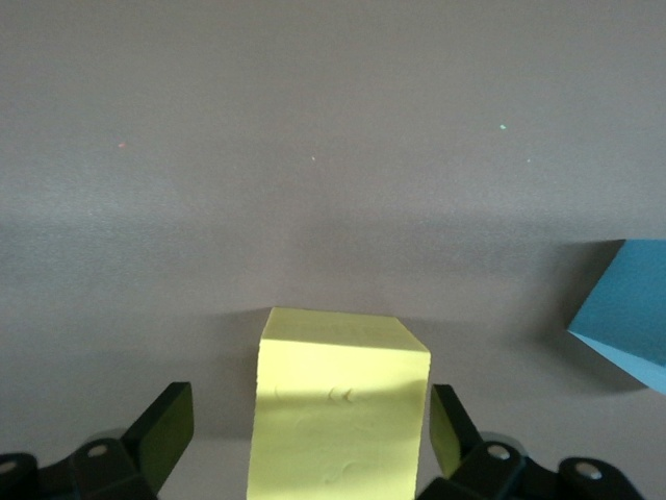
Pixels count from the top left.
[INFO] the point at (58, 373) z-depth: 19.3 centimetres
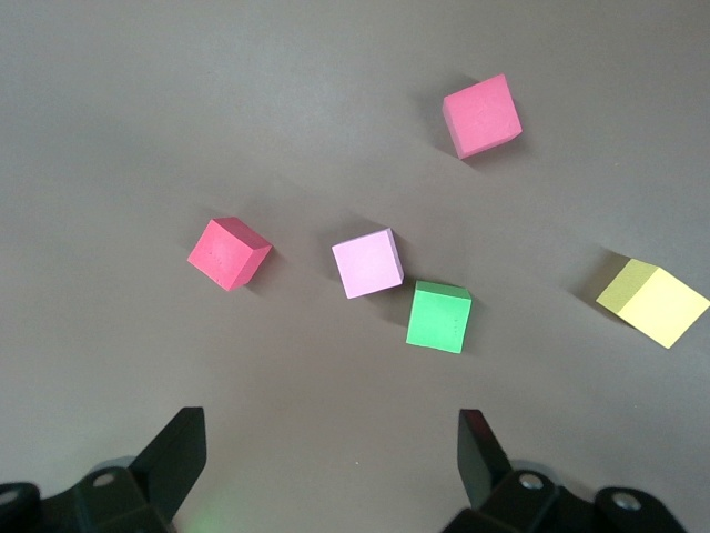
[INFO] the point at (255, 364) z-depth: 57.4 centimetres
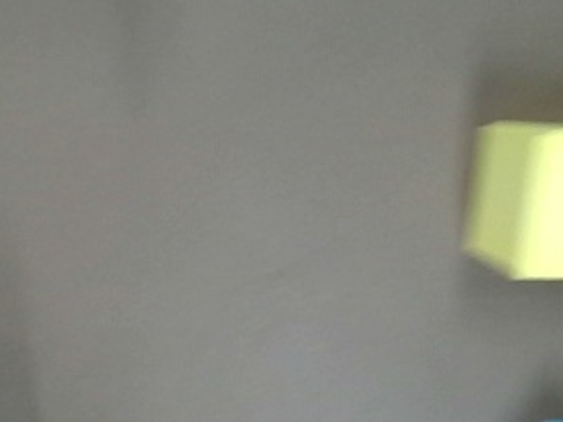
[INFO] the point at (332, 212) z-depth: 38.4 centimetres
